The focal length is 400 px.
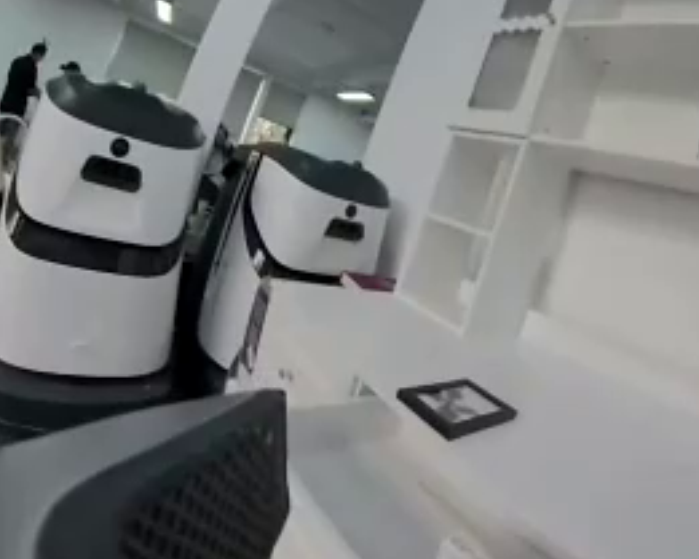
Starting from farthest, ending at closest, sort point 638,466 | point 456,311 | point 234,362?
point 234,362 → point 456,311 → point 638,466

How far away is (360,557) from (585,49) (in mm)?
1140

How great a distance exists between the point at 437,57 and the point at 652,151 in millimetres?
1427

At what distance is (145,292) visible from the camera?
1.286m

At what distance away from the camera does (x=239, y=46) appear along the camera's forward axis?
1756 millimetres

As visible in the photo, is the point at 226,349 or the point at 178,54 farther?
the point at 178,54

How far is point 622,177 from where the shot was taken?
32.07 inches

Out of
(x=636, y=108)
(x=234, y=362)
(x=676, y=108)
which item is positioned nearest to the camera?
(x=676, y=108)

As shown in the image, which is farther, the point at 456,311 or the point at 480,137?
the point at 456,311

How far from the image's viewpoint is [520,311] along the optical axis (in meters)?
1.038

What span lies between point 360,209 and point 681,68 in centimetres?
117.3

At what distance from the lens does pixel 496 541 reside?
49.4 centimetres

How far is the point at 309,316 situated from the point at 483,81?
74.4 cm

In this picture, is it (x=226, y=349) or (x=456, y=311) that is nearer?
(x=456, y=311)

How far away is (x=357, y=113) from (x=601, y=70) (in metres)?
5.548

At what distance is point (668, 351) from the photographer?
753 millimetres

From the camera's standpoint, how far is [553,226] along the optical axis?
107.5cm

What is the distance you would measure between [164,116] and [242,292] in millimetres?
643

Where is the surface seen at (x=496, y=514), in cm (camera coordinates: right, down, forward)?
(18.6, 35.2, 54.1)

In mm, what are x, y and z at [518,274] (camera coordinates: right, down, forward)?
(423, -4, 978)

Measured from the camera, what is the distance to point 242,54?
1.776 m

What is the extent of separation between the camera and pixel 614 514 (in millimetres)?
386

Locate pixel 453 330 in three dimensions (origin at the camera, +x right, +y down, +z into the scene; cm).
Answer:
(24.6, 12.9, 97.6)
